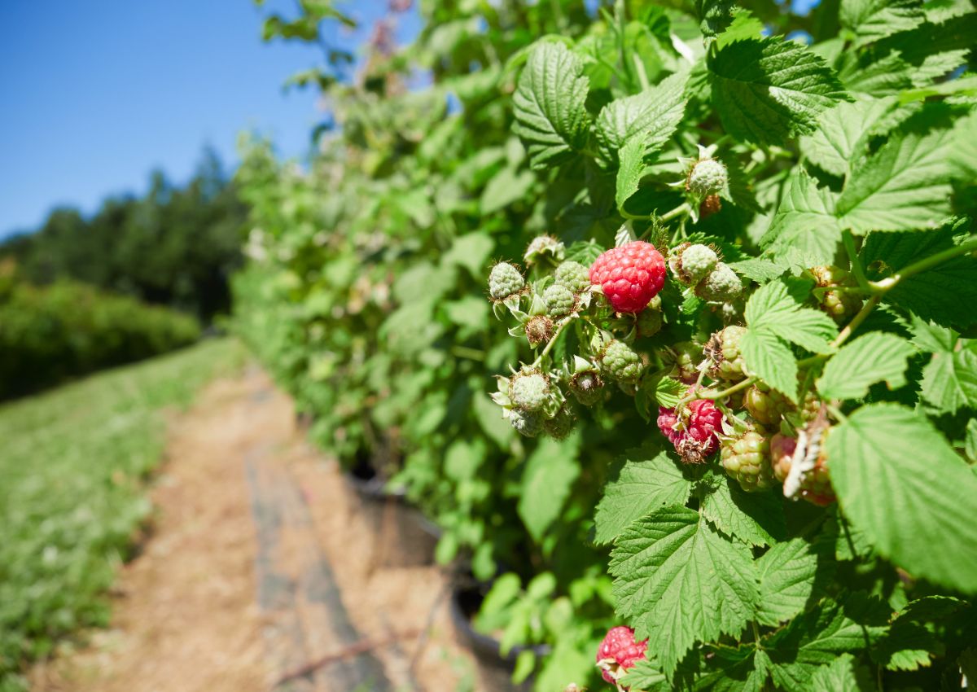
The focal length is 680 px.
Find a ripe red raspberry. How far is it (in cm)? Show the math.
Position in the image: (629, 274)
Edges: (602, 288), (663, 258)
Apparent span = √((663 − 602)² + (288 − 258)²) = 68 px
Actual span ≈ 2.0 cm
Distance = focal length × actual span / apparent span = 680 × 2.0 / 68 = 20.0 cm
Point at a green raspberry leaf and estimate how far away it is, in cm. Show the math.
Position in the image: (678, 575)
Edges: (635, 523), (731, 634)
Apparent span = √((731 − 635)² + (634 − 523)²) = 147 px
Actual span ≈ 4.6 cm
Distance = focal length × actual span / apparent span = 680 × 4.6 / 147 = 21.3 cm
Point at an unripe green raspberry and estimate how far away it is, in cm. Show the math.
Position in the image: (748, 461)
Edges: (736, 436), (761, 490)
Apparent span = √((761 − 736)² + (490 − 436)²) = 60 px
Actual span ≈ 1.6 cm
Distance = focal length × actual span / apparent span = 680 × 1.6 / 60 = 18.1 cm
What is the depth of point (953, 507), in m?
0.149
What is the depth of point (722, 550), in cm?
20.9
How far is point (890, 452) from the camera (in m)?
0.155
